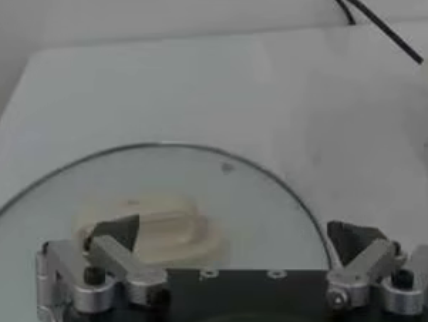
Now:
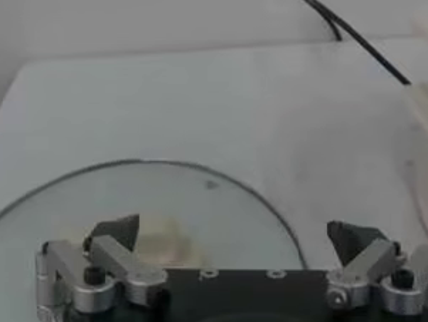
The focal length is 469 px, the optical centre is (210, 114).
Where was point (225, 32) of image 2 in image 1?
[237, 17]
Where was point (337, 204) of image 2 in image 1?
[356, 185]
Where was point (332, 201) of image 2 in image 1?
[350, 182]
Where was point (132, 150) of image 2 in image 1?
[147, 134]
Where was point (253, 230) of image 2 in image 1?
[271, 211]
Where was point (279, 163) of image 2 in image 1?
[295, 145]
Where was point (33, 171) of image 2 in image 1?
[47, 156]
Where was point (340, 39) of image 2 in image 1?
[354, 23]
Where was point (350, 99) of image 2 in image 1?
[365, 81]
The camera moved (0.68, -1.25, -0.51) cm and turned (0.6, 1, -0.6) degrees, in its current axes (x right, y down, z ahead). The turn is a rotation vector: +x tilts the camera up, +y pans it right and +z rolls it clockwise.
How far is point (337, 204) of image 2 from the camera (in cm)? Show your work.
Match in image 1: (356, 185)
Lens distortion: small
With the camera's turn undone = (356, 185) rotated by (-0.6, -1, 0.6) degrees = (347, 191)
Parallax in y = 191 - 204 = -13 px
Pixels from centre = 191 - 114 = 77 px
Depth = (focal length · move down - pixels from centre · move ahead) / parallax = (469 · (-1.25) - 77 · (-0.51)) / (-13) = (-586.25 - (-39.27)) / (-13) = -546.98 / (-13) = 42.1 cm
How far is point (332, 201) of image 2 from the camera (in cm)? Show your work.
Match in image 1: (350, 182)
Lens distortion: small
With the camera's turn undone = (350, 182) rotated by (-0.6, -1, 0.6) degrees = (341, 188)
Parallax in y = 188 - 201 = -13 px
Pixels from centre = 188 - 114 = 74 px
Depth = (focal length · move down - pixels from centre · move ahead) / parallax = (469 · (-1.25) - 74 · (-0.51)) / (-13) = (-586.25 - (-37.74)) / (-13) = -548.51 / (-13) = 42.2 cm
